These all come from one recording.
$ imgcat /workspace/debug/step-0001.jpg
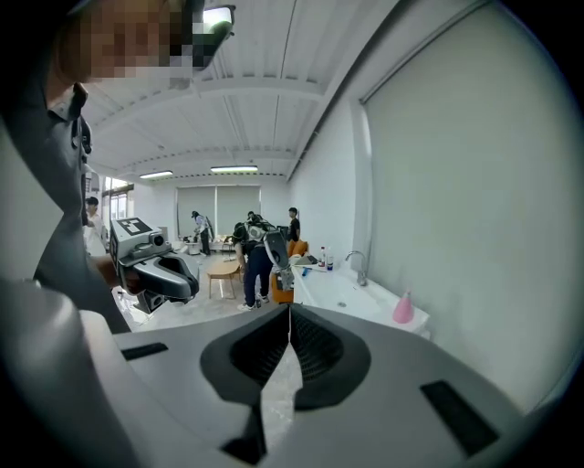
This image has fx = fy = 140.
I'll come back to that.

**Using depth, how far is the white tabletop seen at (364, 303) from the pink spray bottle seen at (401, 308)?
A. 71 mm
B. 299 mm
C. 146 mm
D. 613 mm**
B

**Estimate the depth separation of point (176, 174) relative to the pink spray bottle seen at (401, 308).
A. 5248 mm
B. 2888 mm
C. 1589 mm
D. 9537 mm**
B

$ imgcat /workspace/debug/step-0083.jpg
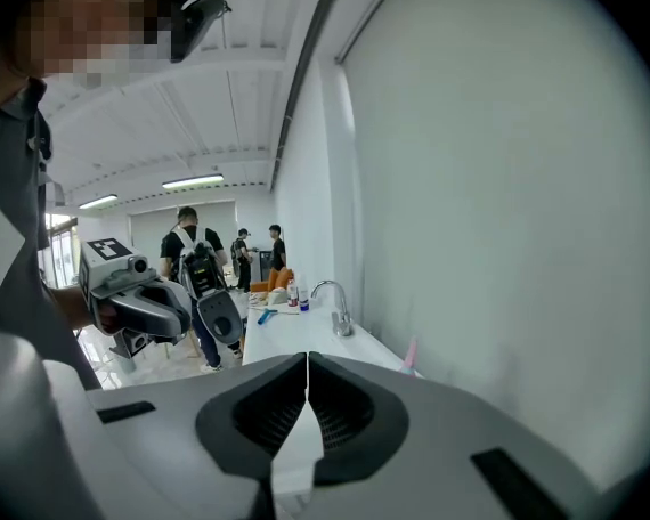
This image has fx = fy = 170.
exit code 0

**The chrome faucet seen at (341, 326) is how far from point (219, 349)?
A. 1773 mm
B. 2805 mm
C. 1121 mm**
A

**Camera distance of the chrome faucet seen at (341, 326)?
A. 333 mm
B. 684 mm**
B

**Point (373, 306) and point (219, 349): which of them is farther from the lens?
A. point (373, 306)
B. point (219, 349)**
B

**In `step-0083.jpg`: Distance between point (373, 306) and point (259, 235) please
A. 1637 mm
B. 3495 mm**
B

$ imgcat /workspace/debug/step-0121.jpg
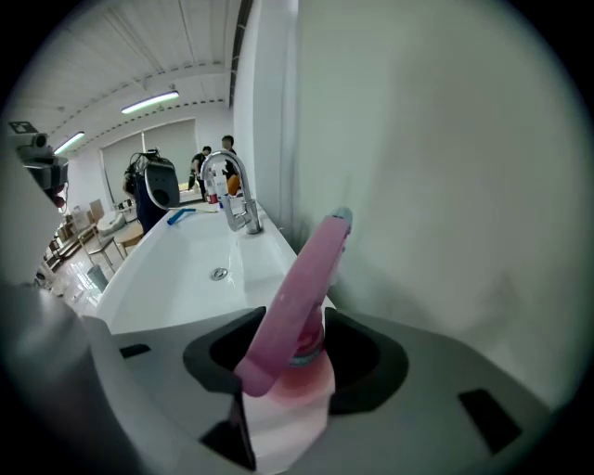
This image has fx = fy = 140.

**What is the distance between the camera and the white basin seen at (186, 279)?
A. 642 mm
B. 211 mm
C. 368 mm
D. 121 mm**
C

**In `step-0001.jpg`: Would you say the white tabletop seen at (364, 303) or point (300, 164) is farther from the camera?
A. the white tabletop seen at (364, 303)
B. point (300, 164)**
B

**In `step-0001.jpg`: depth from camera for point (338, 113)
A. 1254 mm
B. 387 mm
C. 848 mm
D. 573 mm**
A

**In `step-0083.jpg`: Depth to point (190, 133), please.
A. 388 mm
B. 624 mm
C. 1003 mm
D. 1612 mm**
D

